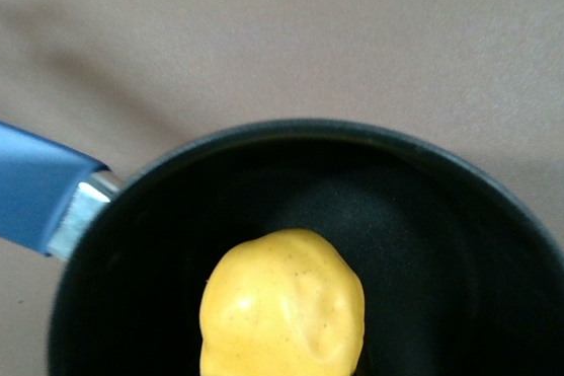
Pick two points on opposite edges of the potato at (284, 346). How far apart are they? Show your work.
Real size ≈ 5.1 cm
Endpoints: (202, 346), (361, 346)
Size in the image = 361 - 202 = 159 px
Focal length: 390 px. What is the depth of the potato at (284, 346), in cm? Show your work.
Distance from the camera = focal length · real size / size in the image = 390 · 5.1 / 159 = 12.5 cm
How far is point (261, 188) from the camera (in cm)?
18.8
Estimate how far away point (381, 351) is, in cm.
19.6
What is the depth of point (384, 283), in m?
0.190
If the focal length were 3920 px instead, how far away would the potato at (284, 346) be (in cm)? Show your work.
Distance from the camera = focal length · real size / size in the image = 3920 · 5.1 / 159 = 125.7 cm
